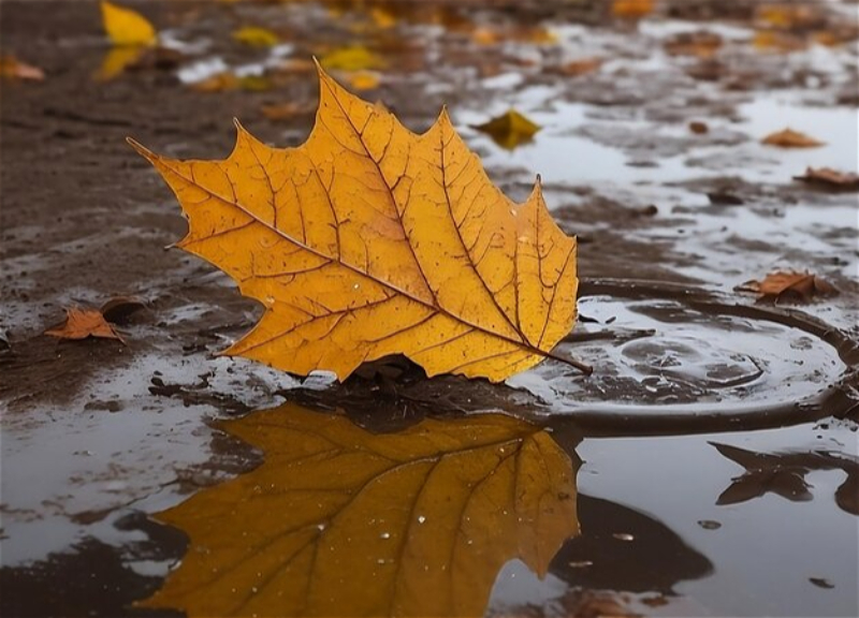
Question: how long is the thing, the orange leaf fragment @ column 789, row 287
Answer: 4.5 centimetres

